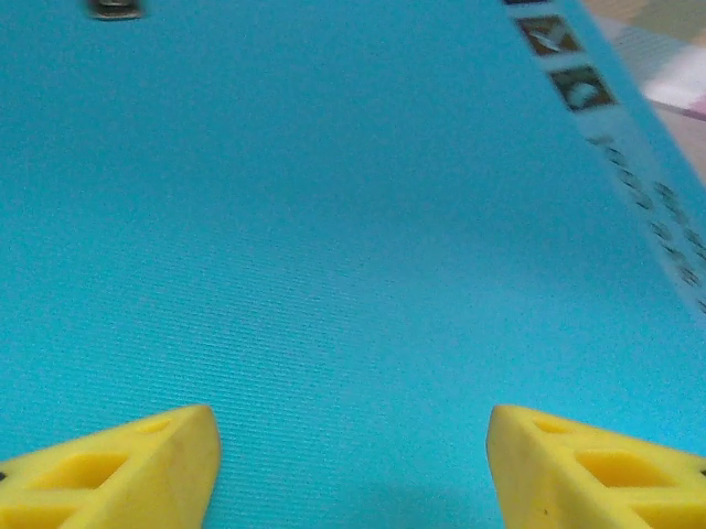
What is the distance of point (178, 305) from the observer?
0.111 meters

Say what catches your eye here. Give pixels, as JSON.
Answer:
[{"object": "shell", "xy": [116, 8]}]

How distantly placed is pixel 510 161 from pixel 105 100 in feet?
0.444

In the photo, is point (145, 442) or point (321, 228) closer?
point (145, 442)

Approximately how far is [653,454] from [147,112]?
0.479ft

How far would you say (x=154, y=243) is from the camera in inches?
4.54

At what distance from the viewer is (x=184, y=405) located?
0.336 ft

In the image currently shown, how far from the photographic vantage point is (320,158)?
5.44 inches

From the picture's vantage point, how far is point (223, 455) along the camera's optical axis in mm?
100

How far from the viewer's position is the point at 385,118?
0.151 meters

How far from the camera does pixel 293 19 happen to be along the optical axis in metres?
0.159

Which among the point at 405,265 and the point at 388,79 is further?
the point at 388,79

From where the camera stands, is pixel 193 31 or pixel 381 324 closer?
pixel 381 324

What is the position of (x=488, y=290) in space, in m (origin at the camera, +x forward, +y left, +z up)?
(0.135, -0.044, -0.008)

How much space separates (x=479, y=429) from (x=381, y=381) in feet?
0.100

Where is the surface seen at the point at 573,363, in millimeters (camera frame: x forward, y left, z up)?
(133, -70, -30)

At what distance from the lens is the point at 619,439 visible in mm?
72
